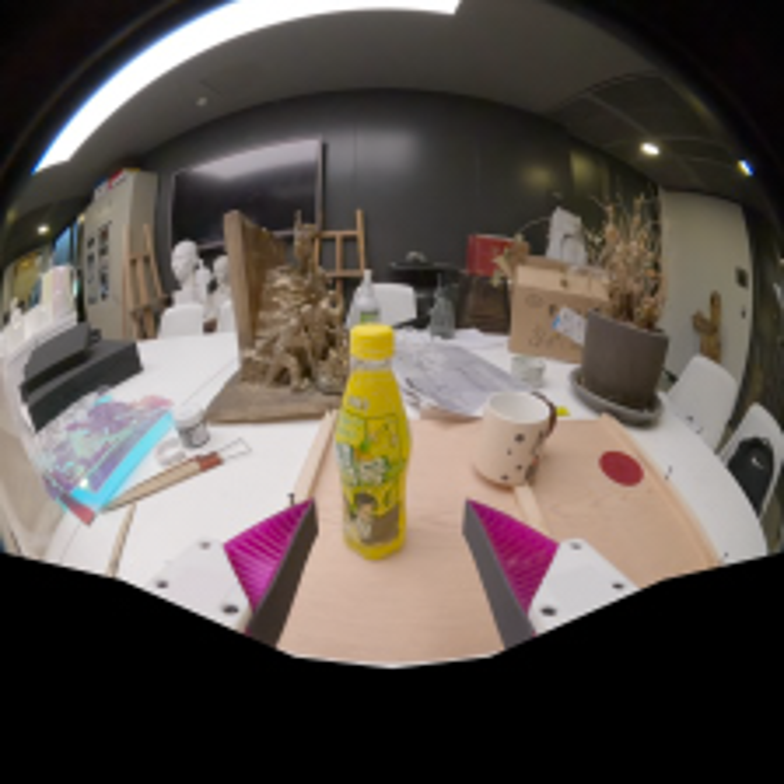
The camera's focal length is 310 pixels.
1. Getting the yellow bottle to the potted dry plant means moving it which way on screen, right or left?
right
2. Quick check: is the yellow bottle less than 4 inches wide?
yep
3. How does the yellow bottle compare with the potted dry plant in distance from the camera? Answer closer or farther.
closer
